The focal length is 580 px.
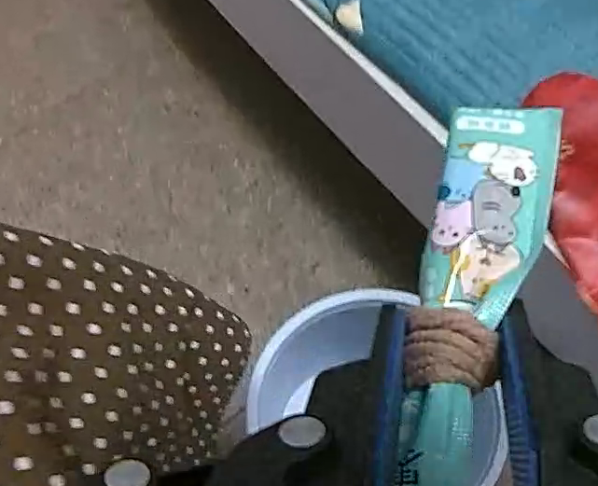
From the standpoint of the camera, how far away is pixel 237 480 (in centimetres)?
7.5

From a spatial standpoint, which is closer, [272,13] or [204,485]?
[204,485]

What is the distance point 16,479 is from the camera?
0.457ft

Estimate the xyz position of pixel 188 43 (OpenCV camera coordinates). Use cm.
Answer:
(-21.6, -35.6, 100.5)

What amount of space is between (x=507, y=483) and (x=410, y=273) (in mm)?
344

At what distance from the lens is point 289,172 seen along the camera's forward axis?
90.9cm

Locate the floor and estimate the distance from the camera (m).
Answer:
(70, 76), 0.969 m

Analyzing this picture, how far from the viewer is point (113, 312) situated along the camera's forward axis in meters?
0.219

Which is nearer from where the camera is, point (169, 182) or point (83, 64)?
point (169, 182)

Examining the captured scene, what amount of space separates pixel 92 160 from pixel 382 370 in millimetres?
894

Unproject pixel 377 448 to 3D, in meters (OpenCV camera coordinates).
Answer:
(0.010, 0.031, 0.082)

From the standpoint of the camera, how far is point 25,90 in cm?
95.4

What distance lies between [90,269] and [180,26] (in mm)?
914

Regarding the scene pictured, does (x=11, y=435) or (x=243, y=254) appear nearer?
(x=11, y=435)

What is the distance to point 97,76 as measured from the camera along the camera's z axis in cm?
97.1

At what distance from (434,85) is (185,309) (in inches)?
12.04

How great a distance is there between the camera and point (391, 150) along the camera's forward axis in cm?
53.9

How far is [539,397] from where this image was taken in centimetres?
8.7
